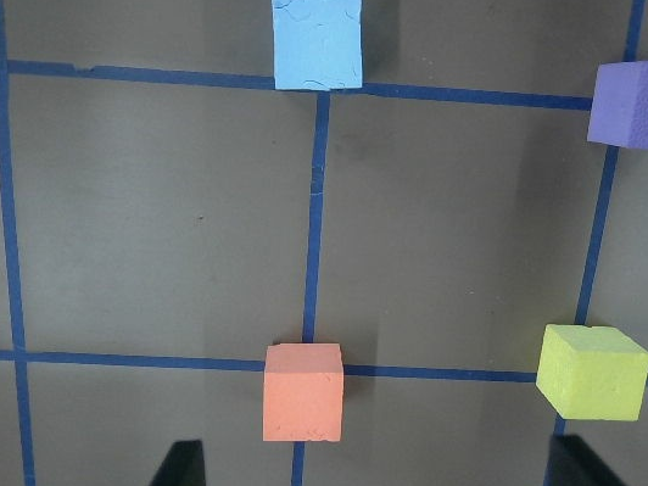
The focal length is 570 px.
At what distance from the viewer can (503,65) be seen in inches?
17.22

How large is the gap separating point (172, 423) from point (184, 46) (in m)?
0.319

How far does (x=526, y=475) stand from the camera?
0.526 metres

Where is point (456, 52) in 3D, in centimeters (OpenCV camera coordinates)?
(10.1, -14.6, 43.5)

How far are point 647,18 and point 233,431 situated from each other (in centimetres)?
48.1

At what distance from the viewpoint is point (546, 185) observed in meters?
0.461

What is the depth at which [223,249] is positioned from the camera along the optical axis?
0.468 metres

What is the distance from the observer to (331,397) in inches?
17.06

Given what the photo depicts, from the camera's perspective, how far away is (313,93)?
0.440 metres

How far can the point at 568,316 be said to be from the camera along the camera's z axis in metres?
0.489

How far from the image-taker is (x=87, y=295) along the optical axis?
0.474 m

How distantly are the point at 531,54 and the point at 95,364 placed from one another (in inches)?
17.29

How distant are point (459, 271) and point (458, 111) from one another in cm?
13.1

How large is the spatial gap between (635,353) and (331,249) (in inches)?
9.79

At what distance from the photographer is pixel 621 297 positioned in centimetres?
48.6

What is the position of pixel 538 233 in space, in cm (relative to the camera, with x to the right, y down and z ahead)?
(17.9, -0.8, 47.0)

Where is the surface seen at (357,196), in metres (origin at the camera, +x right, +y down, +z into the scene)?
(0.027, -0.038, 0.460)

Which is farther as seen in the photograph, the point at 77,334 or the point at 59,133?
the point at 77,334

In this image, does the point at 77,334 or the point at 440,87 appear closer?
the point at 440,87

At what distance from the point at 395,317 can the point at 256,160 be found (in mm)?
177
